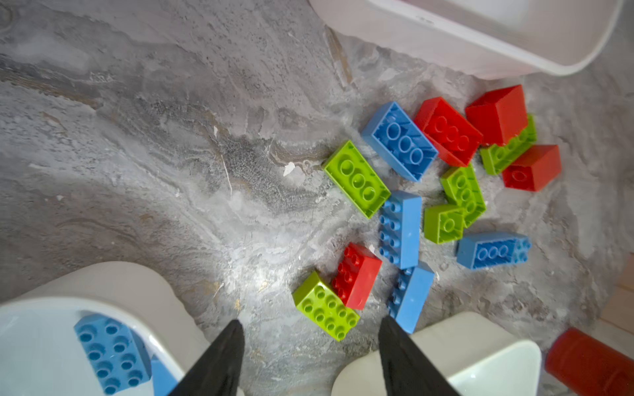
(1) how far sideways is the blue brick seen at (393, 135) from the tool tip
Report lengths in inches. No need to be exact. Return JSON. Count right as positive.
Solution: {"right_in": 3}
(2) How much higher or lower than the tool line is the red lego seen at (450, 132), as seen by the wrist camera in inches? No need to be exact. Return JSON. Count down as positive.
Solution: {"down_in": -2}
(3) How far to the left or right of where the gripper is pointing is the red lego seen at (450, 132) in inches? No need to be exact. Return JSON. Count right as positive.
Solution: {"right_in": 5}
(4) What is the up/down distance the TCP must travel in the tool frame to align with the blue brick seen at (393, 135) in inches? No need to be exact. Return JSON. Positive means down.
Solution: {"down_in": -2}
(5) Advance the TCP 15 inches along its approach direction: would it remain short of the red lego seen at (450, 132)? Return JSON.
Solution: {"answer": false}
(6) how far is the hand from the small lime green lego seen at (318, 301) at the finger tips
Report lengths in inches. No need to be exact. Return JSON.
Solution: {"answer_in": 5}
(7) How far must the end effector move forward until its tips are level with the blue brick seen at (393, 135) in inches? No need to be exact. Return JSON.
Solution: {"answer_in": 5}
